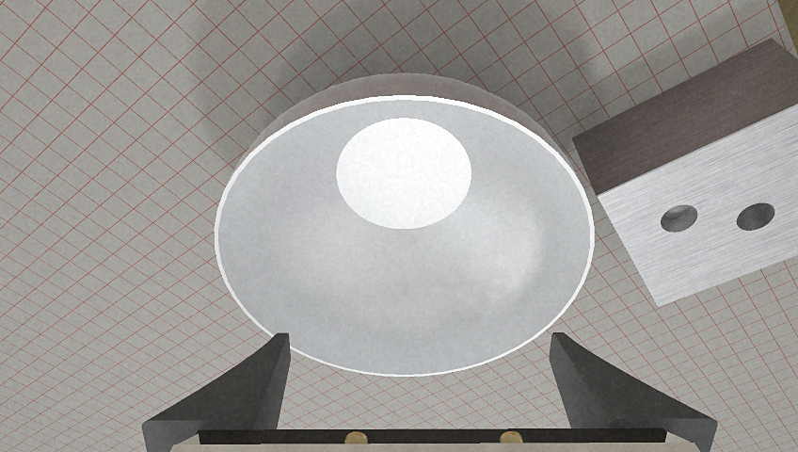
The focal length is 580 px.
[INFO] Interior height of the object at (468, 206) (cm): 8
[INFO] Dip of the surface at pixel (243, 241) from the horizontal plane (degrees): 71
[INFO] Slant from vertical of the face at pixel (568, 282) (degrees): 3
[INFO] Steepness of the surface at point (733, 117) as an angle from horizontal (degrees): 90
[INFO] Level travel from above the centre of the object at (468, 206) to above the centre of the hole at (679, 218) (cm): 14
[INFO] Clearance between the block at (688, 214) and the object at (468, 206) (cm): 1
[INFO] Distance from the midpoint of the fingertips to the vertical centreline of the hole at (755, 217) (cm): 18
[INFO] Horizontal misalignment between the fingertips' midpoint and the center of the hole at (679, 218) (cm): 15
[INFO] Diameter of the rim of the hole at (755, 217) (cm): 2
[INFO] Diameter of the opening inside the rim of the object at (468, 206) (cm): 18
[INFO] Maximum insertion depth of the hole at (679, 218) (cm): 1
